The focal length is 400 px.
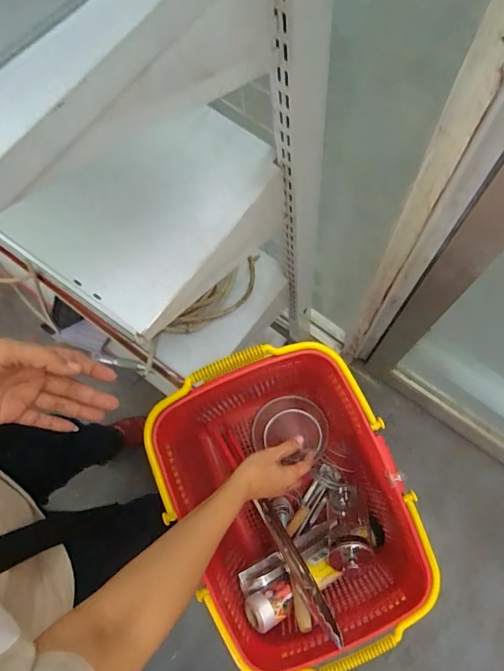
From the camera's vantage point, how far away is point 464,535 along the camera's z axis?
3.499 ft

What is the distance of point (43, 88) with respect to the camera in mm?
311

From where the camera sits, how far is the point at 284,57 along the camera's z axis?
1.415 feet

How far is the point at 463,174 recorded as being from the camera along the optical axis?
53.1cm

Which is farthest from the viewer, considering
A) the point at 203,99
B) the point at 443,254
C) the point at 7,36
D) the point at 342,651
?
the point at 443,254

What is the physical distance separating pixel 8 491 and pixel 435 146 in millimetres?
612

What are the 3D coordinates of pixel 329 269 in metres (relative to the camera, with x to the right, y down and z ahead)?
(0.248, -0.180, 1.269)

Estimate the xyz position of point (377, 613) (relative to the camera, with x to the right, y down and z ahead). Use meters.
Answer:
(0.178, 0.394, 0.493)

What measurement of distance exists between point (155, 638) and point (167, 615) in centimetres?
2.0

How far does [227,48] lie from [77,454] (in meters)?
1.14

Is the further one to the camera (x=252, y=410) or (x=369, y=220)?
(x=369, y=220)

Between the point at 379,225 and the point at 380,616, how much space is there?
3.294 ft

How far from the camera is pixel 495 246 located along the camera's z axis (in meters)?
0.56

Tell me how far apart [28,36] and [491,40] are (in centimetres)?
36.3

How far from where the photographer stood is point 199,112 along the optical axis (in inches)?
23.17

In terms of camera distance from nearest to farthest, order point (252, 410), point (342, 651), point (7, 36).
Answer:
point (7, 36) < point (342, 651) < point (252, 410)

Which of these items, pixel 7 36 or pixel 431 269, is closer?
pixel 7 36

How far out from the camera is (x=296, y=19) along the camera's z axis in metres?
0.40

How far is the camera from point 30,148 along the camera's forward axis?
27.2 cm

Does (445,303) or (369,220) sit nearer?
(445,303)

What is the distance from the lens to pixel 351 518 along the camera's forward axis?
64.2 centimetres

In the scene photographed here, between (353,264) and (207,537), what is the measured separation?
1.00 m

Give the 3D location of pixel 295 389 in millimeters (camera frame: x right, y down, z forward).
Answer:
(85, 109, 729)
